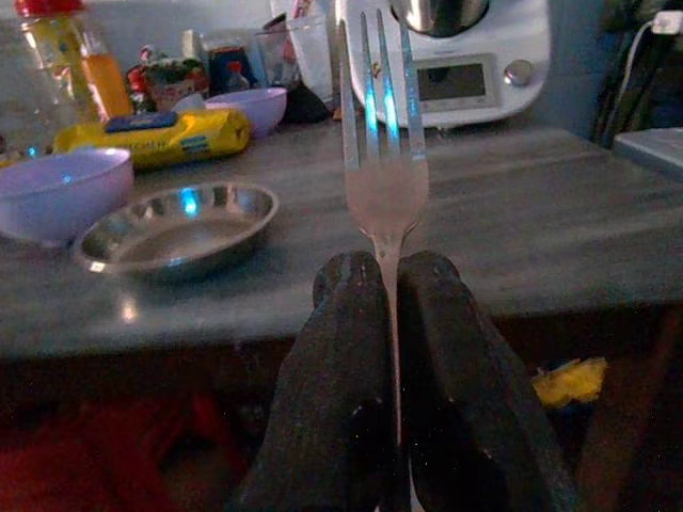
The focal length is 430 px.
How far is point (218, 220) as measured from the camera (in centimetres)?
38.4

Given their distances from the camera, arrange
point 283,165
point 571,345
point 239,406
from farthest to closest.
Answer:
point 239,406, point 283,165, point 571,345

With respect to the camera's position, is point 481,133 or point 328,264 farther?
point 481,133

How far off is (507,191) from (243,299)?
0.843 feet

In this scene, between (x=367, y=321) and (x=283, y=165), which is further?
(x=283, y=165)

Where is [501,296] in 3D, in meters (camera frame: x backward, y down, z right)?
(-0.263, 0.027, 0.097)

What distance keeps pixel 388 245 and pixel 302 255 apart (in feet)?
0.755

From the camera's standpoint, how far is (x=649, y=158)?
1.527 ft

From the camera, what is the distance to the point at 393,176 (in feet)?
0.377

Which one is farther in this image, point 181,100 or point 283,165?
point 181,100

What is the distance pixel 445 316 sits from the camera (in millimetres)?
71

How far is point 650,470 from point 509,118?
0.454 metres

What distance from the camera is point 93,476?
0.561 metres

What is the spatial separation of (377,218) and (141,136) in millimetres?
539

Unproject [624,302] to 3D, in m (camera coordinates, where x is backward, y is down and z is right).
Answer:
(-0.257, 0.030, 0.168)

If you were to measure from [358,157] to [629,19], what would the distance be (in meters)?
0.788

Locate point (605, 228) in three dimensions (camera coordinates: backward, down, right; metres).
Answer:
(-0.318, -0.017, 0.194)

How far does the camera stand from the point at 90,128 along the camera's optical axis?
22.48 inches

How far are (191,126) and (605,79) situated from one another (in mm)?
719

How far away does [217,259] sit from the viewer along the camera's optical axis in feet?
0.989

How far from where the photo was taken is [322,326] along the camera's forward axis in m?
0.070

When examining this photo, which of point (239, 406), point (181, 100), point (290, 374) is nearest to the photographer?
point (290, 374)

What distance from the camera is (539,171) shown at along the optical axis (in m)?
0.434
